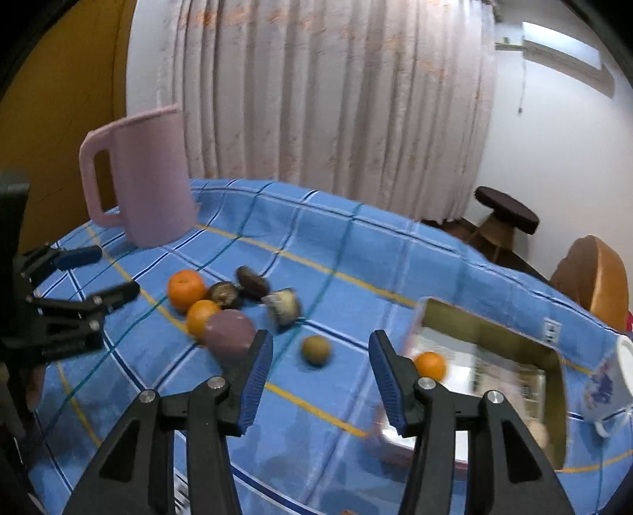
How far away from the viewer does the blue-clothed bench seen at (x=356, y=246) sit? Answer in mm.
297 millimetres
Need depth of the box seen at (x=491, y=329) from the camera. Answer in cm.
20.0 centimetres
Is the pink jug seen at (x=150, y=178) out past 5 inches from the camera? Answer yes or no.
Yes
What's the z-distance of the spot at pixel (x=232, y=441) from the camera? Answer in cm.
14.2 centimetres
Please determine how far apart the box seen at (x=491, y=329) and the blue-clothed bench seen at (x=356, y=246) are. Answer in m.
0.187 metres
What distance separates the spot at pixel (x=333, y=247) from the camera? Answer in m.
0.306 metres
